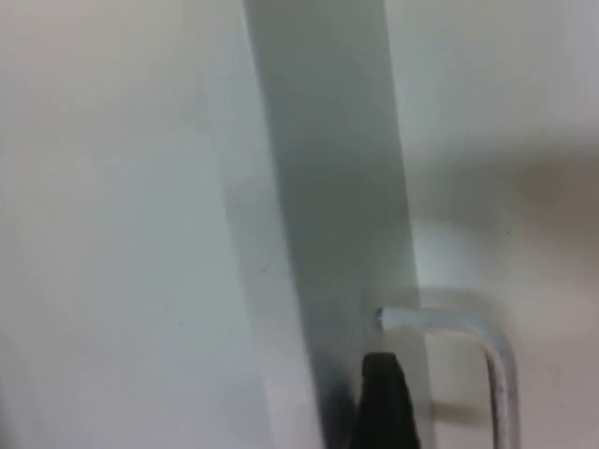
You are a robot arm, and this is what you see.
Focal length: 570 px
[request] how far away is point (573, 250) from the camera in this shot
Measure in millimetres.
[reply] The range from the camera to point (573, 250) is 140 mm.
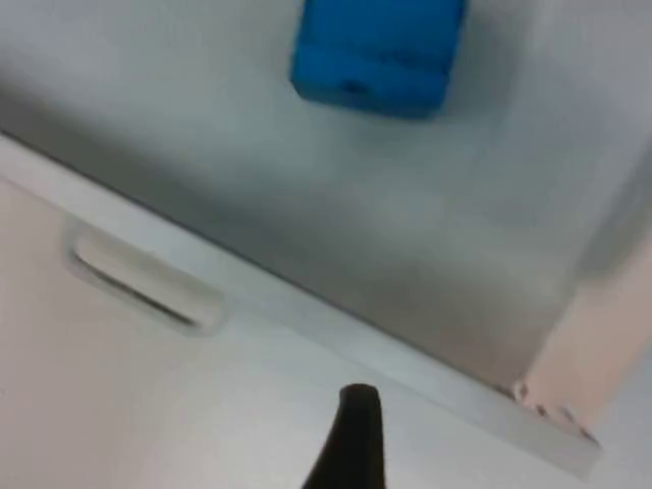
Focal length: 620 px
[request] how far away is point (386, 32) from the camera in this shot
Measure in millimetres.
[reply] The range from the camera to point (386, 32) is 198 mm.
